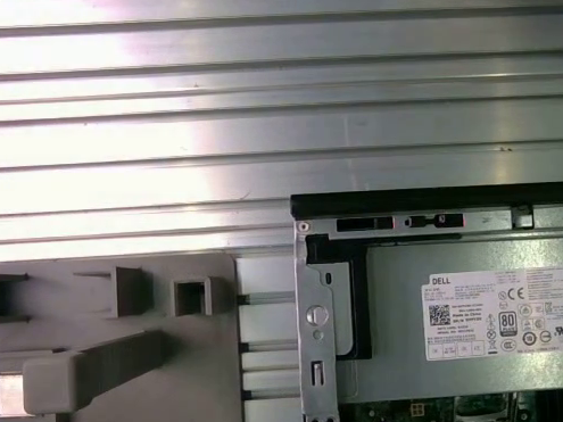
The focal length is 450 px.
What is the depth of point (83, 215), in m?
0.381
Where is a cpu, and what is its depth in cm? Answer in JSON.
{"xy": [11, 391], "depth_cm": 35.4}
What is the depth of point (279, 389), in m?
0.378
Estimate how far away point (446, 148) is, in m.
0.388
